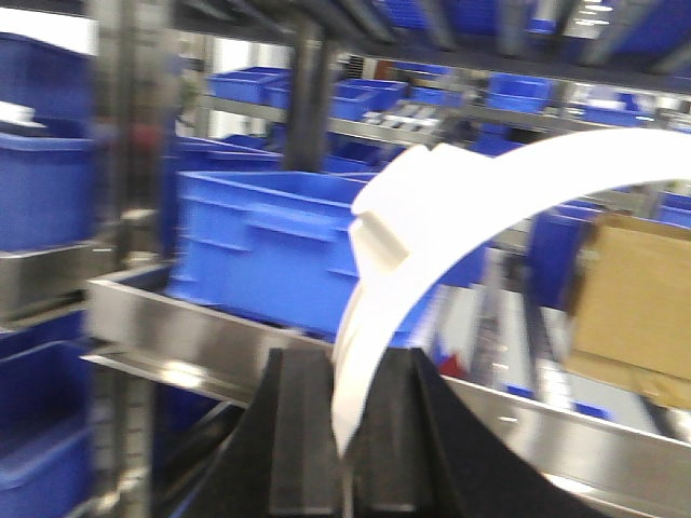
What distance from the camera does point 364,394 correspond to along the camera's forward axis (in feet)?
0.326

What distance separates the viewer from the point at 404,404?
9.8 cm

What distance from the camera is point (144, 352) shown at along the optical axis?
26.42 inches

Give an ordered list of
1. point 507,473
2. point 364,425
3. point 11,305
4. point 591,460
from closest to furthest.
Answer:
point 507,473 < point 364,425 < point 591,460 < point 11,305

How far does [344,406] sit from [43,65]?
3.540ft

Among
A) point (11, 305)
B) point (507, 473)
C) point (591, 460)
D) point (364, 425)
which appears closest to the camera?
point (507, 473)

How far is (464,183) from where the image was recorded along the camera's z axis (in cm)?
11.2

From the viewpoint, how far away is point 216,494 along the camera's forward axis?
7.4 cm

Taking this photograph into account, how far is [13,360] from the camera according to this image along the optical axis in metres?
0.998

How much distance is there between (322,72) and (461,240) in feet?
3.310

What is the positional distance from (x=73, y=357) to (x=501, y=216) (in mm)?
1133

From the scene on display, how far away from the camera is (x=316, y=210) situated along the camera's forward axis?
61.8 centimetres

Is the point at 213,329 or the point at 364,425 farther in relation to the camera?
the point at 213,329

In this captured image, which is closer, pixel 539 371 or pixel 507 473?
pixel 507 473

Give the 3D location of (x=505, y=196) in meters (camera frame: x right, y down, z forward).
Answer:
(0.030, -0.009, 0.100)

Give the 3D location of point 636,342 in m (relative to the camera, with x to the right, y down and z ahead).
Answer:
(0.367, 0.125, 0.684)

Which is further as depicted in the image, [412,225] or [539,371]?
[539,371]

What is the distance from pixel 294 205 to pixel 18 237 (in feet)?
1.158

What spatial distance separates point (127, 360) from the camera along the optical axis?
0.678 meters

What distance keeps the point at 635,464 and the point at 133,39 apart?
0.731 m

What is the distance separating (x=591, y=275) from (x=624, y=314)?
62 millimetres

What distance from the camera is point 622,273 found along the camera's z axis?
2.204ft

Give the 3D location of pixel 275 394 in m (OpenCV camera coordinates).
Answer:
(-0.013, 0.027, 0.097)
